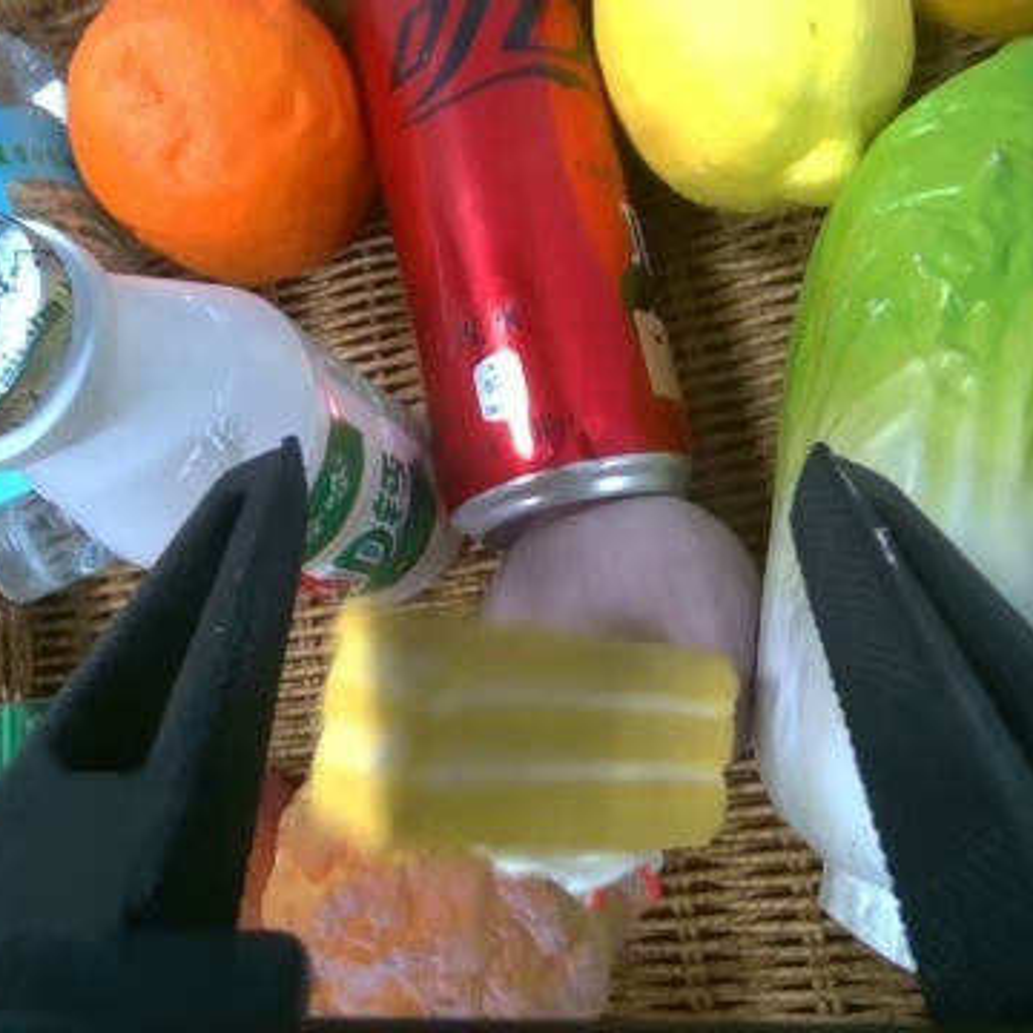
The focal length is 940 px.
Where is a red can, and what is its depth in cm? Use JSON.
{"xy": [558, 420], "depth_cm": 18.8}
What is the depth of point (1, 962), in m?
0.065
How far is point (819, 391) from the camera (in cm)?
16.5
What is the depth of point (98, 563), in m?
0.227
